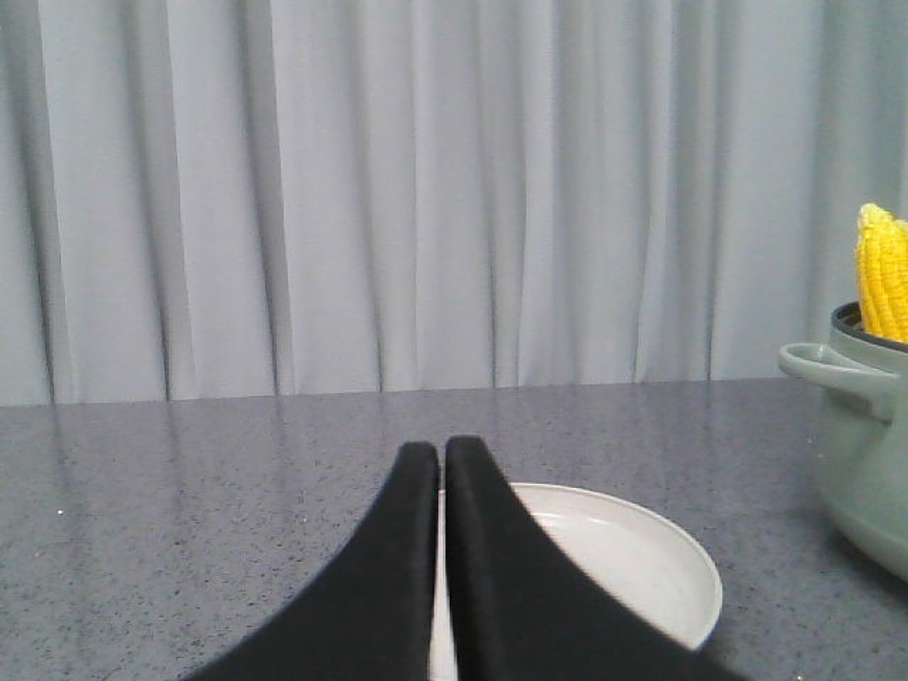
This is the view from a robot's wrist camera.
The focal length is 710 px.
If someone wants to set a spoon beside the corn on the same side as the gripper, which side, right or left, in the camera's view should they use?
left
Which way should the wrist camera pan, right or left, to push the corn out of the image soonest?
left
